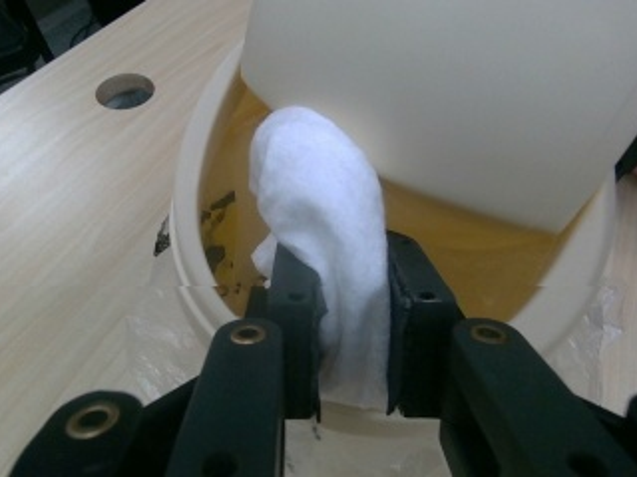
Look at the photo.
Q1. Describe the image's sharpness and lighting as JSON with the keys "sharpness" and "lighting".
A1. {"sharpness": "slightly soft", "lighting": "indoor, somewhat dim"}

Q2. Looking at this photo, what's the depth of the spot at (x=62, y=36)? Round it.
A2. Around 126 cm.

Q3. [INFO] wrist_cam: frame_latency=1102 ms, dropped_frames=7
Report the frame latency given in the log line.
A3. 1102 ms

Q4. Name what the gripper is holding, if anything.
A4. A white piece of cloth or tissue.

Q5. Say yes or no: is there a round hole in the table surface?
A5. Yes, at the upper left.

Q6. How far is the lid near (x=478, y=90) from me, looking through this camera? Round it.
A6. Around 10 cm.

